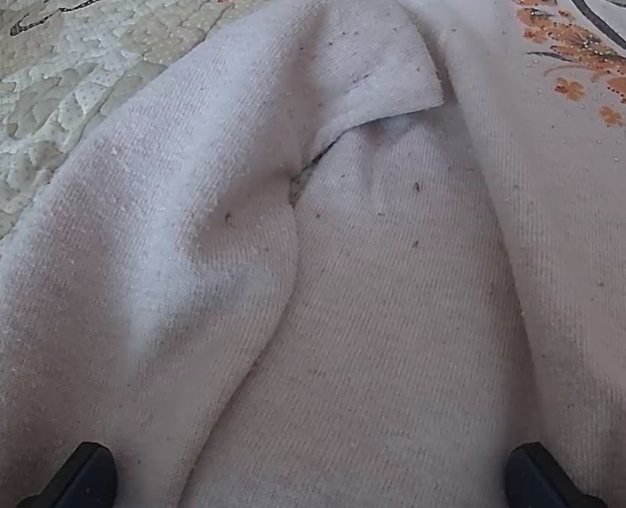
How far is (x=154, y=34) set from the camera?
0.269 metres

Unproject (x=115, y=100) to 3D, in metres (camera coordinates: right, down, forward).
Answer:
(-0.105, -0.085, 0.223)

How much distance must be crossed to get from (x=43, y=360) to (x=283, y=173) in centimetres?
9.9

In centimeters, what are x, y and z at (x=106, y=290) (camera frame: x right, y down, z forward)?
(-5.8, 0.9, 12.1)

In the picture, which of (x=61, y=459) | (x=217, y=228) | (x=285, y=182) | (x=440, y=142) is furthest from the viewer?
(x=440, y=142)

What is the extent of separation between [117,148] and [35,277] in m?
0.048

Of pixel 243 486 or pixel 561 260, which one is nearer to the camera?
pixel 243 486

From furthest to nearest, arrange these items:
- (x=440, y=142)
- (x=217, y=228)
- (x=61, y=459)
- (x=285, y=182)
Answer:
(x=440, y=142), (x=285, y=182), (x=217, y=228), (x=61, y=459)

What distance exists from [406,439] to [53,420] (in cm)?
9.2

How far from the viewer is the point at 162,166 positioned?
132 mm

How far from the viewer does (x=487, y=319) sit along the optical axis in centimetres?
12.8

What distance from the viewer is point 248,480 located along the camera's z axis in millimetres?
102

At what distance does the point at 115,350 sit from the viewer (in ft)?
0.382

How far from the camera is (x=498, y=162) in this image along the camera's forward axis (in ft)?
0.507

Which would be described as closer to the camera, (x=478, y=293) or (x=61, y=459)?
(x=61, y=459)

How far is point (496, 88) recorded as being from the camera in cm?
18.9

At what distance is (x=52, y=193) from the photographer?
123mm

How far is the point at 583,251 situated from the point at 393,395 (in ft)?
0.281

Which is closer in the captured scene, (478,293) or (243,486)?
(243,486)

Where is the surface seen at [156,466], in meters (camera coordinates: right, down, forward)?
(-0.038, 0.050, 0.098)

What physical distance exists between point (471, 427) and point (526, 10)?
275mm

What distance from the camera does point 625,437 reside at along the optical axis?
0.091 m

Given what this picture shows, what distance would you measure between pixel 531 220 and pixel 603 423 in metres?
0.070
